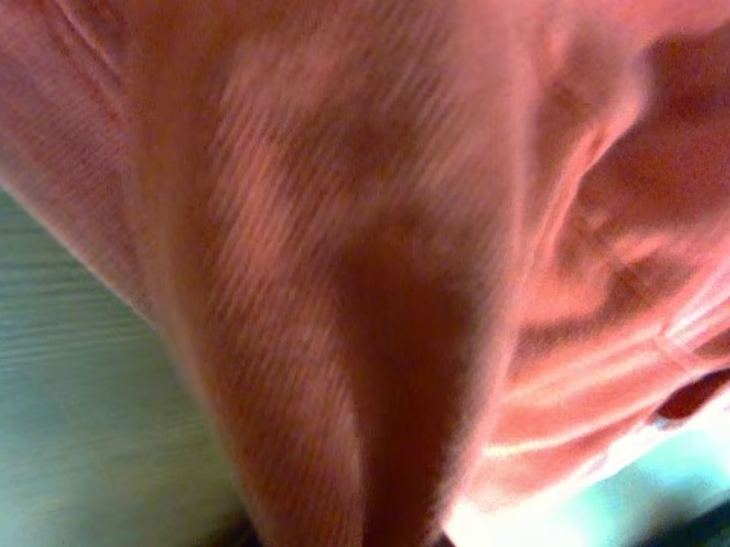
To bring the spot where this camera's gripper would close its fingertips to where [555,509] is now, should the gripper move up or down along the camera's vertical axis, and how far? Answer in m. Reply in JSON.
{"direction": "down", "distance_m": 0.081}

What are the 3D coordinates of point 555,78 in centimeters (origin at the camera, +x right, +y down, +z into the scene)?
(3.6, -3.7, 9.4)

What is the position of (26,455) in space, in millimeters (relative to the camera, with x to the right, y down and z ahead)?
(-63, 34, 89)

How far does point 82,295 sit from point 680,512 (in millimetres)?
454

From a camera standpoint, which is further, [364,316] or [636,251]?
[636,251]

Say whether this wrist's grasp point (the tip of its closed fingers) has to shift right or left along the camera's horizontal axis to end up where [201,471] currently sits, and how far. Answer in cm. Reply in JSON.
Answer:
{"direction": "left", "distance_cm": 3.4}

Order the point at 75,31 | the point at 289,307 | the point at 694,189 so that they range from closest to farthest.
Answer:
1. the point at 75,31
2. the point at 289,307
3. the point at 694,189

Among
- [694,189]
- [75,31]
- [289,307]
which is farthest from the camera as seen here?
[694,189]

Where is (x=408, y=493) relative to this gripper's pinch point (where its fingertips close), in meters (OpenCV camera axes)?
(0.012, 0.009, 0.001)

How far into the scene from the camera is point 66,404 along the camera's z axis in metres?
0.09

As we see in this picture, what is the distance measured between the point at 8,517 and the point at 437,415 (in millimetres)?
87

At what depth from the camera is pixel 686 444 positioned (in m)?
0.28

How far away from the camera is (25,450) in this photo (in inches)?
3.48

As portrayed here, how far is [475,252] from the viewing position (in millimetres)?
90

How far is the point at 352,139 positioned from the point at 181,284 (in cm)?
3.5

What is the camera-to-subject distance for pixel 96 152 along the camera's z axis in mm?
68

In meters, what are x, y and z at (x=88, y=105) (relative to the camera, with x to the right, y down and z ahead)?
(-0.037, -0.023, 0.065)

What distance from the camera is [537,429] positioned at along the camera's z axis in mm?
149

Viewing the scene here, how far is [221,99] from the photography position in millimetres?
68

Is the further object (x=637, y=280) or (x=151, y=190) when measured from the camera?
(x=637, y=280)

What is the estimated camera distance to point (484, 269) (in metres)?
0.09

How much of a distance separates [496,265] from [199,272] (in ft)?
0.17

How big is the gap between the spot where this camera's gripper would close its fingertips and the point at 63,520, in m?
0.06

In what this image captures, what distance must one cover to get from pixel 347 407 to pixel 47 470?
60 mm

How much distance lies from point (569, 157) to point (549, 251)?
0.070ft

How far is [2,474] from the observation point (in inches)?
3.51

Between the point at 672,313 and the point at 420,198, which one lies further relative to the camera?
the point at 672,313
